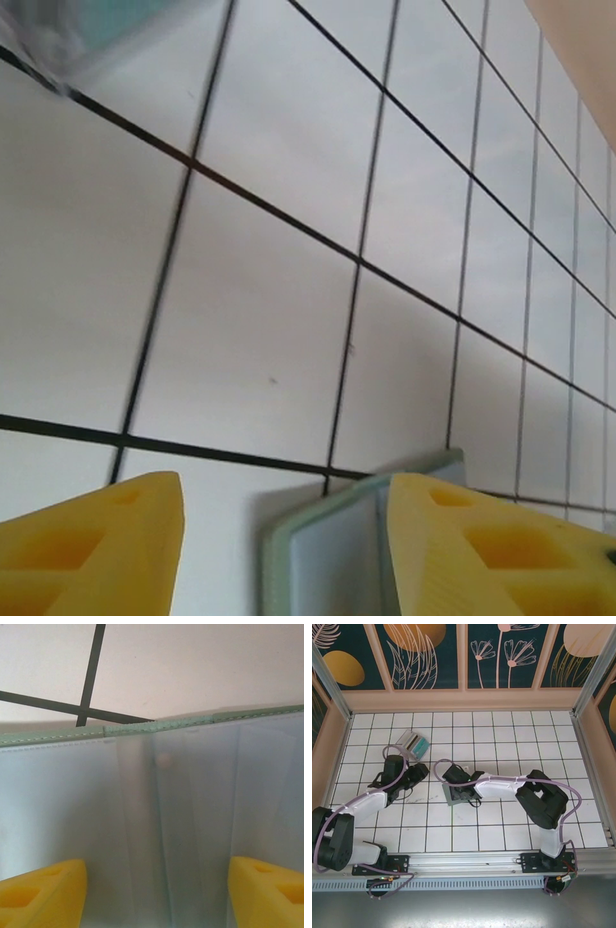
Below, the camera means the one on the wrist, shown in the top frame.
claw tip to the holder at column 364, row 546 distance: 15.7 centimetres.
